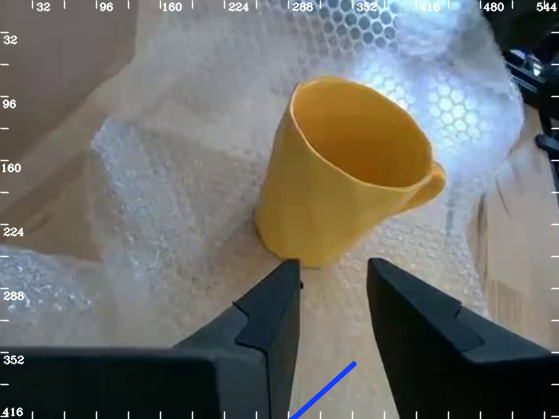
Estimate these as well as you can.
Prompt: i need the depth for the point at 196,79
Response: Depth: 348 mm.

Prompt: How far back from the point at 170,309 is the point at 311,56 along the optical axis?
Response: It's 232 mm deeper.

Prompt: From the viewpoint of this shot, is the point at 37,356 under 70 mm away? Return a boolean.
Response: true

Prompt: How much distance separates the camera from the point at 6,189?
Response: The camera is 225 mm from the point at 6,189.

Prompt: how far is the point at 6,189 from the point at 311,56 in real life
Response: Straight line: 341 mm.

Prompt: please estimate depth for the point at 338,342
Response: Approximately 233 mm.

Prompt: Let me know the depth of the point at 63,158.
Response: It's 250 mm away.

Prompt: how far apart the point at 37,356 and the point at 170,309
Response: 182 mm or so.

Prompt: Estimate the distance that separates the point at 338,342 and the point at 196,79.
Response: About 259 mm, straight-line.

